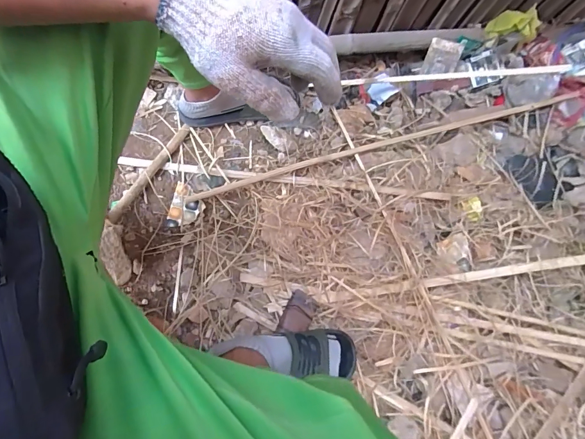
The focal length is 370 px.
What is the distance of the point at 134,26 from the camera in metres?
0.357

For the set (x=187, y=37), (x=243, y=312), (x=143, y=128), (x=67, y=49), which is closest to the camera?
(x=187, y=37)

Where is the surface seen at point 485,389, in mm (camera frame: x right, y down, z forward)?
(359, 321, 804)

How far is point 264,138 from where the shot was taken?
0.867m

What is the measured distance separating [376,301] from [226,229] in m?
0.338

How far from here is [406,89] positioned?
3.013 ft

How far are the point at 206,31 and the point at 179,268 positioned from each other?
57.4 centimetres

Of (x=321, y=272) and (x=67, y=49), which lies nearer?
(x=67, y=49)

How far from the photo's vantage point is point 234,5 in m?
0.275

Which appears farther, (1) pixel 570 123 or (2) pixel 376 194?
(1) pixel 570 123

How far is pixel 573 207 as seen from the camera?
2.871ft

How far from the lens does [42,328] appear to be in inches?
8.79

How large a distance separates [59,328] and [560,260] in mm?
898

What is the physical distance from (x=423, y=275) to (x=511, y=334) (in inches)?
8.01

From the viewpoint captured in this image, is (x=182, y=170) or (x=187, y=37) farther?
(x=182, y=170)

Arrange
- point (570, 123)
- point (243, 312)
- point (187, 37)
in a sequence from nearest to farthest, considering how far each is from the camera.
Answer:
point (187, 37) → point (243, 312) → point (570, 123)

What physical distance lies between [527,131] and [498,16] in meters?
0.274

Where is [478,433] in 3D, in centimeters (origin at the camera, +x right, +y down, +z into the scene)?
(33.6, 39.5, 79.1)

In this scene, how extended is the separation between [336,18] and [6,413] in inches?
33.56

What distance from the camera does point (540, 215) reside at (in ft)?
2.789

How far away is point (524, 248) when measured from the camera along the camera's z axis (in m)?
0.850

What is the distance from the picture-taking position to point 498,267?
82.6 centimetres

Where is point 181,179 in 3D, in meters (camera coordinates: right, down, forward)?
(-0.257, -0.093, 0.818)
